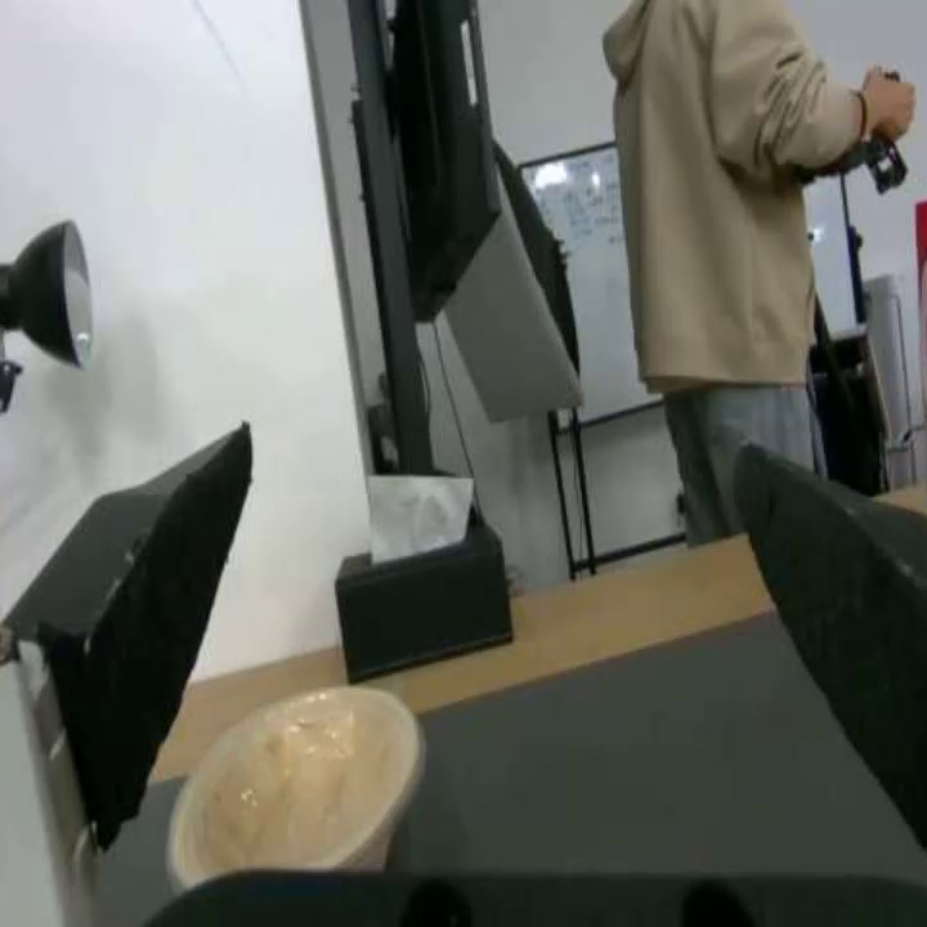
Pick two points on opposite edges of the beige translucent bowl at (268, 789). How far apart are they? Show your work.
Real span ~ 15.4 cm
Opposite edges: (178, 800), (422, 771)
Span in the image = sqrt((422 - 178)**2 + (800 - 771)**2) = 246 px
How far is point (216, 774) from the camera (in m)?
0.419
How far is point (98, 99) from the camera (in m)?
0.843
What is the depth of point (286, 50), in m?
0.857
